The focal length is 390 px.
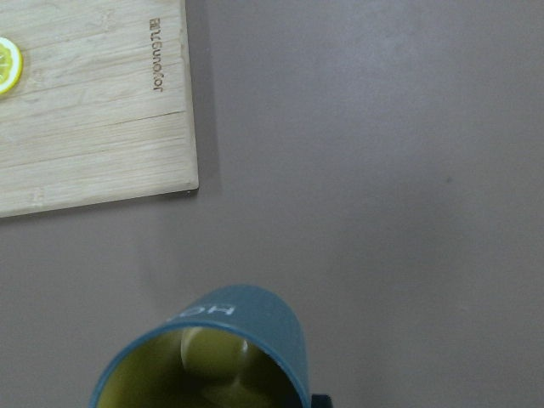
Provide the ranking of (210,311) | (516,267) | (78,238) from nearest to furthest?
(210,311) < (516,267) < (78,238)

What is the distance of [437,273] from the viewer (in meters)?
0.292

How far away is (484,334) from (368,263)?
93 millimetres

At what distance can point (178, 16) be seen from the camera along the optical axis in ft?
1.134

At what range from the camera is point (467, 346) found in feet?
0.924

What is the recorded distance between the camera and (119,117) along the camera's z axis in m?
0.342

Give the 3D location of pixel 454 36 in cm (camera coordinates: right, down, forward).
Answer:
(14.6, -13.3, 31.5)

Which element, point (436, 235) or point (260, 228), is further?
point (260, 228)

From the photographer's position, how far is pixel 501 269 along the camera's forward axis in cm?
28.5

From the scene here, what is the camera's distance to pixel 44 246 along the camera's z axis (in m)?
0.356

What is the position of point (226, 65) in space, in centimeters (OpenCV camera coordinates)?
(-4.1, -12.1, 34.7)

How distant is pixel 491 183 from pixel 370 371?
0.547ft

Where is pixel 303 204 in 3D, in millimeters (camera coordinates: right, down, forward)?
(24, 1, 318)

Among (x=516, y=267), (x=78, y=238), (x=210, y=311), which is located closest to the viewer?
(x=210, y=311)

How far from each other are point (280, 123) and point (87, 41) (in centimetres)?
19.8

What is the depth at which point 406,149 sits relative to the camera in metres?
0.309

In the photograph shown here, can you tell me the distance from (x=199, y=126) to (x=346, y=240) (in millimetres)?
159

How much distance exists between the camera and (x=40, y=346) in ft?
1.120

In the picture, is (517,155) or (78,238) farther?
(78,238)

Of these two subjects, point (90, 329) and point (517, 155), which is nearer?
point (517, 155)

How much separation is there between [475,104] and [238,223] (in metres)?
0.209

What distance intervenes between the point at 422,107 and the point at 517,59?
80 millimetres

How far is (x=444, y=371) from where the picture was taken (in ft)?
0.924
